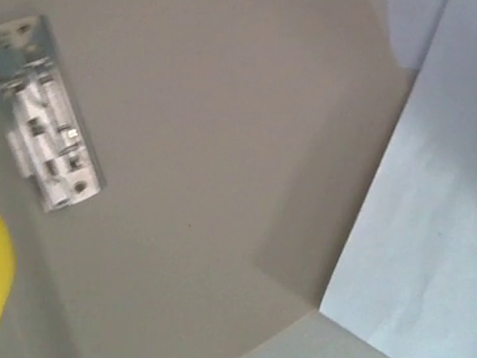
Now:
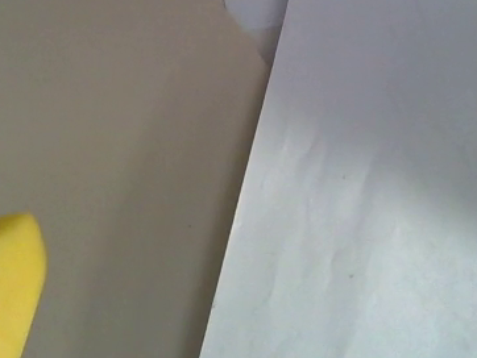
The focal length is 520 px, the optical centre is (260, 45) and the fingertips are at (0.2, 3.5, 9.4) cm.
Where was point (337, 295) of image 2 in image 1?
[428, 243]
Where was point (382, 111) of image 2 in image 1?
[470, 142]
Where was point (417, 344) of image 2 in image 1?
[475, 303]
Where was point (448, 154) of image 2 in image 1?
out of view
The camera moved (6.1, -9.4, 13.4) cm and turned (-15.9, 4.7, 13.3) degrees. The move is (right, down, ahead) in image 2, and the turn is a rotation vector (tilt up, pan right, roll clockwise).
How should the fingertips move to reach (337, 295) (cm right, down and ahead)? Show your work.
In image 1: (428, 243)
Lens distortion: small
Corrected for the turn = (428, 243) rotated by (15.9, -4.7, -13.3) degrees = (396, 53)
Parallax in y = 53 - 295 = -242 px
Pixels from centre = 53 - 45 = 8 px
Depth = (focal length * move down - pixels from centre * move ahead) / parallax = (520 * (-9.4) - 8 * 13.4) / (-242) = (-4888 - 107.2) / (-242) = -4995.2 / (-242) = 20.6 cm
Right of the camera ≈ 3.1 cm
Down from the camera ≈ 10.1 cm
Offset = (right, down, depth) - fingertips = (3.1, 10.1, 20.6) - (0.2, 3.5, 9.4) = (2.9, 6.6, 11.2) cm
Between the fingers? no
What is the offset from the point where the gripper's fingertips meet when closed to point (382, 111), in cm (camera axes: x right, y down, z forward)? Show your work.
In image 1: (470, 142)
Lens distortion: small
Corrected for the turn = (470, 142) rotated by (15.9, -4.7, -13.3) degrees = (421, -48)
Parallax in y = -48 - 111 = -159 px
Pixels from centre = -48 - 45 = -93 px
Depth = (focal length * move down - pixels from centre * move ahead) / parallax = (520 * (-9.4) - (-93) * 13.4) / (-159) = (-4888 - (-1246.2)) / (-159) = -3641.8 / (-159) = 22.9 cm
Right of the camera = (x - centre x) * depth / focal length = (382 - 260) * 22.9 / 520 = 5.4 cm
Down from the camera = (y - centre y) * depth / focal length = (111 - 45) * 22.9 / 520 = 2.9 cm
Offset = (right, down, depth) - fingertips = (5.4, 2.9, 22.9) - (0.2, 3.5, 9.4) = (5.2, -0.6, 13.5) cm
Between the fingers? no
